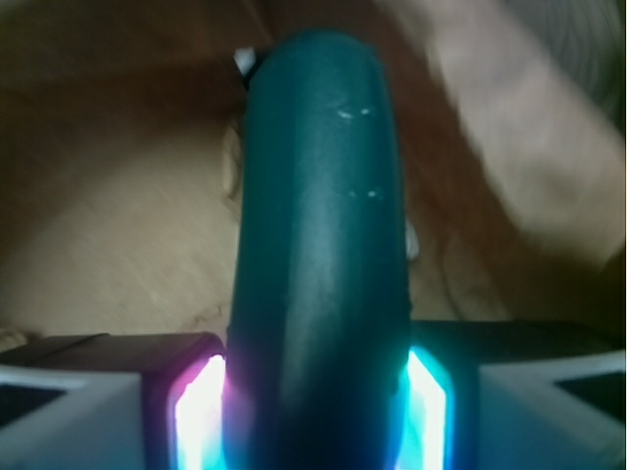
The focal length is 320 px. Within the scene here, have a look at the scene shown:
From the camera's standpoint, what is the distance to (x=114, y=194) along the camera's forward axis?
14.4cm

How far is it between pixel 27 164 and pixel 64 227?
0.101 feet

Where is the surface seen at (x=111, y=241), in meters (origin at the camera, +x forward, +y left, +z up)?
(0.141, 0.083, -0.001)

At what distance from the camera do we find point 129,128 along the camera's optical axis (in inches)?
5.66

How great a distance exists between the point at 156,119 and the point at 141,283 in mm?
75

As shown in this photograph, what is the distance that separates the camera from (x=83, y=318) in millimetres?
132

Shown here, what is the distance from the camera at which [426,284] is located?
153 millimetres

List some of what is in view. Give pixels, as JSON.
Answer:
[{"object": "plastic pickle", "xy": [318, 246]}]

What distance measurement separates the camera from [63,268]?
135 mm

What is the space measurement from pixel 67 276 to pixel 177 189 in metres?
0.061

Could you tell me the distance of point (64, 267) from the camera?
0.443ft

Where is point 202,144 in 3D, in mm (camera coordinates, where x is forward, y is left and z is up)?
(154, 46, 46)

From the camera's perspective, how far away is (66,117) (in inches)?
5.11

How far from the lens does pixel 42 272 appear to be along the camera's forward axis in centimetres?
13.3

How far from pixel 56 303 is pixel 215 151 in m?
0.097
